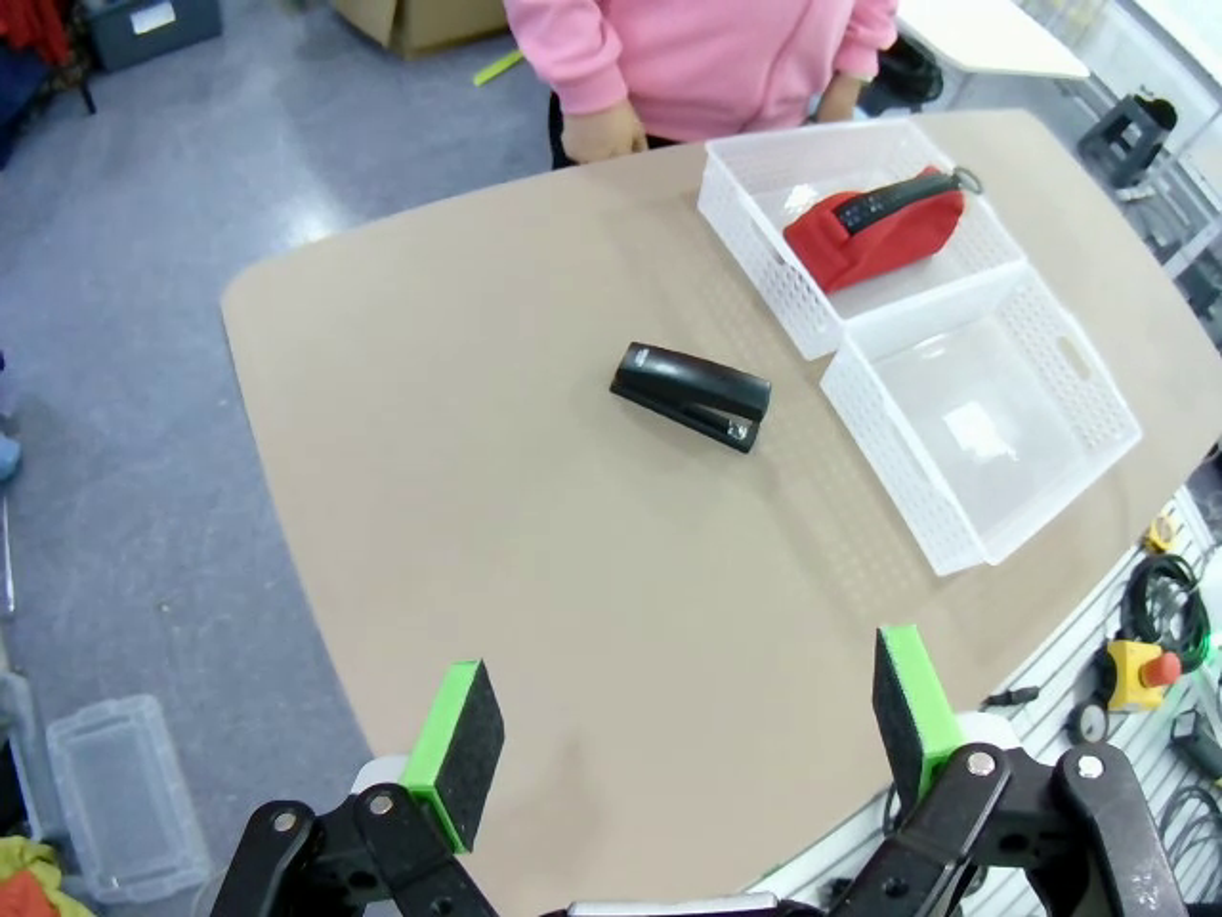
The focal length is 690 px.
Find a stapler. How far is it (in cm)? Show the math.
Location: (692, 396)
Opposite edges: (621, 363), (762, 420)
Span in the image = sqrt((762 - 621)^2 + (420 - 363)^2) = 152 px
True span ≈ 11.2 cm
Distance from the camera = focal length * true span / span in the image = 690 * 11.2 / 152 = 50.8 cm
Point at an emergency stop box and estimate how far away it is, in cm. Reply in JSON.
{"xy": [1140, 671], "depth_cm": 60.7}
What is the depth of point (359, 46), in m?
2.019
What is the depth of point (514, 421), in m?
0.511
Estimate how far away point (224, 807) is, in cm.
109.0
